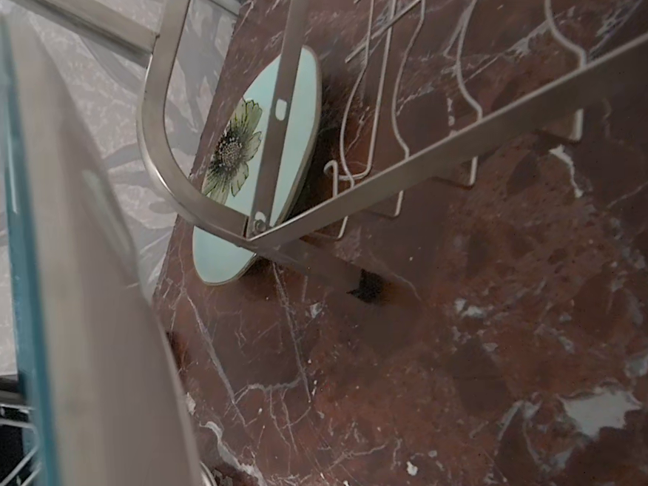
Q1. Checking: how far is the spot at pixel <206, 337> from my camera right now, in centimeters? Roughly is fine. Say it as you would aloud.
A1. forty-six centimetres

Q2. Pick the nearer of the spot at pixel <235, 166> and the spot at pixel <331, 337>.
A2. the spot at pixel <331, 337>

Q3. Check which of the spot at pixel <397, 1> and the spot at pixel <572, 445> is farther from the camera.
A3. the spot at pixel <397, 1>

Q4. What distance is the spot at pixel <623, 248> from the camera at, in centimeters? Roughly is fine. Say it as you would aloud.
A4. twenty-one centimetres

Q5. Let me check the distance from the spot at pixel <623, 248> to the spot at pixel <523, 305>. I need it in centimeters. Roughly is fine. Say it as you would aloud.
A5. four centimetres

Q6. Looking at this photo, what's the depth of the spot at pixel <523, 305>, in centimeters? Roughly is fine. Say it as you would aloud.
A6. twenty-three centimetres

